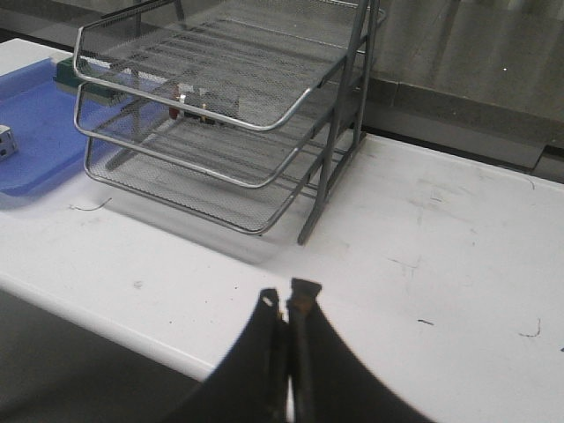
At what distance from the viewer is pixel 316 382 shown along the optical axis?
0.07 metres

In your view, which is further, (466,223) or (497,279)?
(466,223)

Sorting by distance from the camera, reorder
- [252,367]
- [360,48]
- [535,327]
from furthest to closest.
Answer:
[360,48] → [535,327] → [252,367]

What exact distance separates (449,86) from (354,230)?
0.876 feet

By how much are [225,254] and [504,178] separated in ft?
1.33

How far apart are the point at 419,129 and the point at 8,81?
0.65m

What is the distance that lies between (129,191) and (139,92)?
12.4 cm

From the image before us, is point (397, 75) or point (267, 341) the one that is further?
point (397, 75)

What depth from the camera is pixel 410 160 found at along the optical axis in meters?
0.63

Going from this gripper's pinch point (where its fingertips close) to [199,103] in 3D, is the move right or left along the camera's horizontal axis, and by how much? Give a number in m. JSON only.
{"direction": "left", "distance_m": 0.081}

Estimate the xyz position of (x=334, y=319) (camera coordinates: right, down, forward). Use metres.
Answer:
(0.047, 0.111, 0.409)

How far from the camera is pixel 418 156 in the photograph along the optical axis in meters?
0.64

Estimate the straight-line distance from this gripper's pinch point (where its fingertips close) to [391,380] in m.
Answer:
0.29

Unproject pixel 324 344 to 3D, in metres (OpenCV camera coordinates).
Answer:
(0.008, 0.027, 0.083)

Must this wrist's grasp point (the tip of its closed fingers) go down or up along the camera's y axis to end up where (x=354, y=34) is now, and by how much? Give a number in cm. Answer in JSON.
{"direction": "up", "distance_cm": 19.5}

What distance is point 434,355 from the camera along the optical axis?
1.266 ft

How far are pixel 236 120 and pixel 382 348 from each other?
0.791 feet

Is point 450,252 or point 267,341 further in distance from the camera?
point 450,252

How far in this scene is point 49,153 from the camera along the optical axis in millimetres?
585

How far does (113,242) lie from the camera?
0.47 meters

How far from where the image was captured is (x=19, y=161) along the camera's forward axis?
56.7cm

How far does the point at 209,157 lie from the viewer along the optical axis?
0.58 metres

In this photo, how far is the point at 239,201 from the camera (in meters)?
0.51

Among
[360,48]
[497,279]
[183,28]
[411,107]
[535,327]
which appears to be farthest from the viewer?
[411,107]

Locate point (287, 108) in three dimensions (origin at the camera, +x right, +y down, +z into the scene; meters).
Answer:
(0.002, -0.085, 0.391)

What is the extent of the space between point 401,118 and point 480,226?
0.20 meters

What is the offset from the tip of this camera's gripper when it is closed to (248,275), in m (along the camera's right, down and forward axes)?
(-0.038, 0.043, 0.327)
